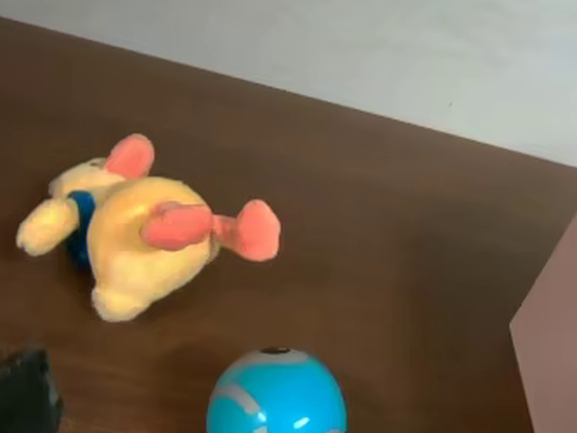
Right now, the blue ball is 13.4 cm from the gripper tips.
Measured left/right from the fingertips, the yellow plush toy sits 8.6 cm left.
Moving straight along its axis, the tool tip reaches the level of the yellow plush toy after 14.7 cm.
